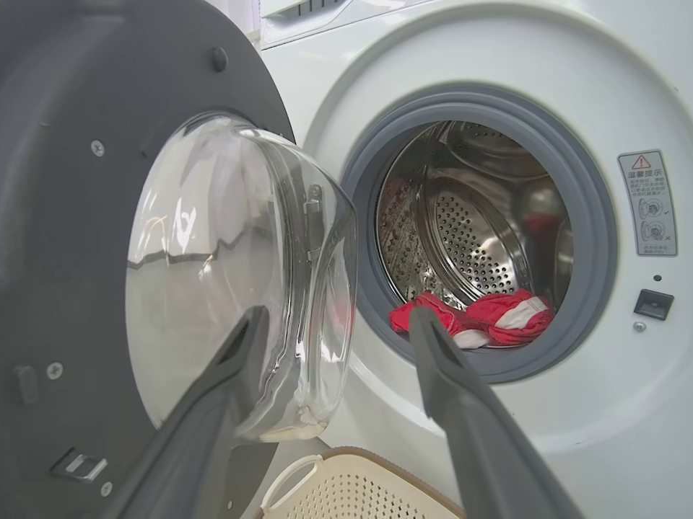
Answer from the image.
What distance separates point (9, 117) from the clothes located at (480, 324)? A rough figure will do.

501 mm.

the depth at the clothes located at (480, 324)? A rough figure will do.

491 mm.

checking depth order, point (43, 495) or point (502, 440) nearer the camera?

Point (502, 440).

How far into the scene is point (357, 473), counting from the camera? A rough figure will do.

527 mm.

i need the depth for point (3, 254)
A rough figure will do.

115 mm.

